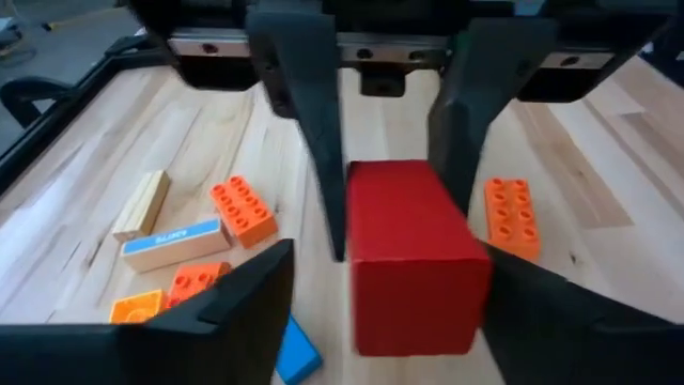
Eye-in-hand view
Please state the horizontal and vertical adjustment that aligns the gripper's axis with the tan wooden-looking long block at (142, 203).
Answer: 7.5 inches left / 2.2 inches down.
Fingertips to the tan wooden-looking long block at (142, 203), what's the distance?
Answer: About 10.8 inches.
